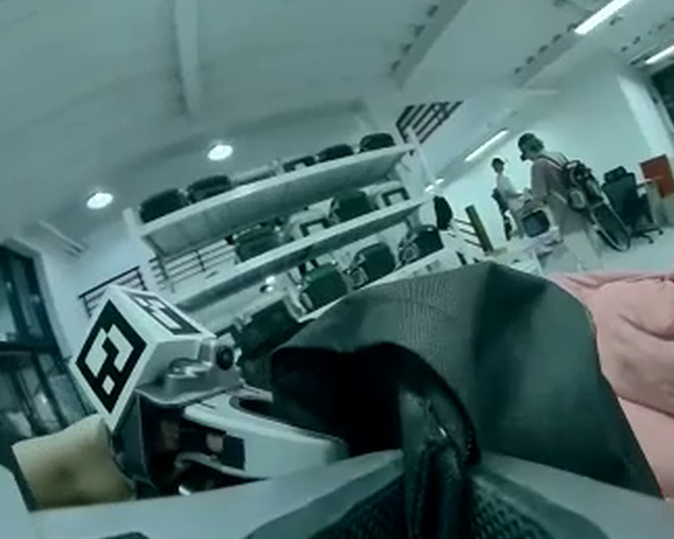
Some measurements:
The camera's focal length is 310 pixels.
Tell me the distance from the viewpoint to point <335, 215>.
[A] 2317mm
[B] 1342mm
[A] 2317mm
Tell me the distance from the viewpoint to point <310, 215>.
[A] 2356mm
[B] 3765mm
[A] 2356mm
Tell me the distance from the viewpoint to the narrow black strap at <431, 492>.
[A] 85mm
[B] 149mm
[A] 85mm
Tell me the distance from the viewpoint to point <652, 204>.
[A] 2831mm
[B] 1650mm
[A] 2831mm
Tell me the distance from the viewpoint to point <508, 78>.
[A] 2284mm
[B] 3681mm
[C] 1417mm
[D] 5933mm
[B] 3681mm
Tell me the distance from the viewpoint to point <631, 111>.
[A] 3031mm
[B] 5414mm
[A] 3031mm
